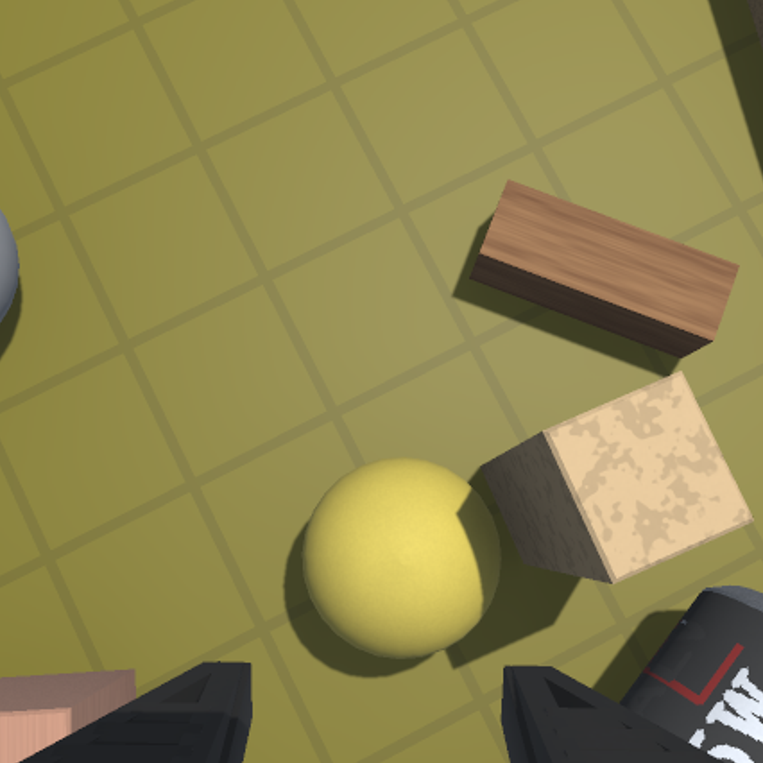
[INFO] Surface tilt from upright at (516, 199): 90°
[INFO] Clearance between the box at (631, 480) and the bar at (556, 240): 30 mm
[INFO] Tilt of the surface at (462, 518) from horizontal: 43°
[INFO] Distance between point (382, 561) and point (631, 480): 65 mm
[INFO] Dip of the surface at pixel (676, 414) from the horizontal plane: 0°
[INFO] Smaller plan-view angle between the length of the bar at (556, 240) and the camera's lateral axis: 21°
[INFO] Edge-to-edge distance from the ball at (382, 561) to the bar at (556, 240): 56 mm
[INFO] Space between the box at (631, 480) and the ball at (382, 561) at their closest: 6 mm
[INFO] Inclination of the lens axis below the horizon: 81°
